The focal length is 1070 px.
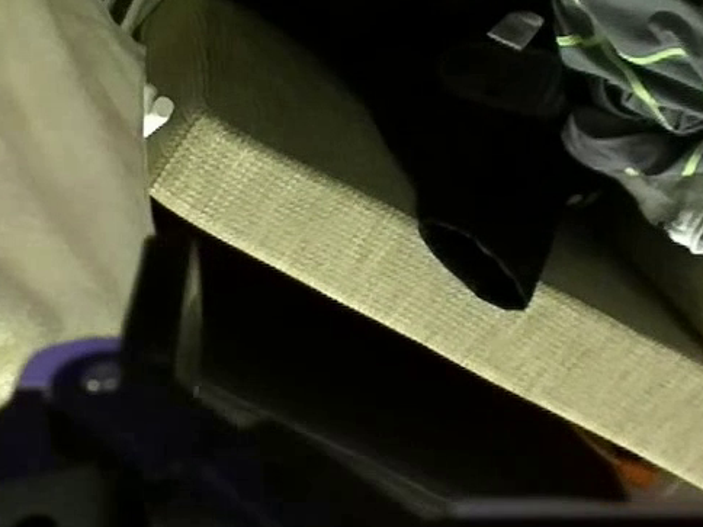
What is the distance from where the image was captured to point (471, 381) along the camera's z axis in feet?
4.285

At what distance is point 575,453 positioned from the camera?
1.379 m

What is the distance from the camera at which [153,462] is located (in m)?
0.099

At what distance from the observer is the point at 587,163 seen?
96.3cm

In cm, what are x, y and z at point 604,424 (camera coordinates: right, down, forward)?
(24.3, 15.4, 106.3)

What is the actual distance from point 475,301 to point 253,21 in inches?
13.25

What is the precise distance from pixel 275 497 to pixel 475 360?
2.975 feet

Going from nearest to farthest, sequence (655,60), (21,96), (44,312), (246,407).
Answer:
(44,312) → (21,96) → (655,60) → (246,407)

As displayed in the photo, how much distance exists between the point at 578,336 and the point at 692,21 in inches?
12.68

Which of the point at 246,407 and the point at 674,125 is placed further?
the point at 246,407

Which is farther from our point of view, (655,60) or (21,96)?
(655,60)

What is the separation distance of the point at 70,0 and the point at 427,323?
415mm

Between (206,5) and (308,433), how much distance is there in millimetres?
408

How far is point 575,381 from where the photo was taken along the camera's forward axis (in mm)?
1026

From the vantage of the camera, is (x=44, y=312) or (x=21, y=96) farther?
(x=21, y=96)

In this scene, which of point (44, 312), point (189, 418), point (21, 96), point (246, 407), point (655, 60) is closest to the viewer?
point (189, 418)

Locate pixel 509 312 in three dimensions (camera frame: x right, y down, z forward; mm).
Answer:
(139, 43, 964)

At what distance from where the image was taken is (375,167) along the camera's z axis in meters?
0.925

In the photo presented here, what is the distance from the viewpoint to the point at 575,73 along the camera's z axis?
936 millimetres

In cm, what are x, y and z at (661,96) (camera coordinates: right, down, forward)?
(24.2, -13.2, 84.3)

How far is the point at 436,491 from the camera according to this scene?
1068mm

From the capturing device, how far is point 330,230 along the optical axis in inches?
34.70

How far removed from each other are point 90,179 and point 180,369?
0.468 m
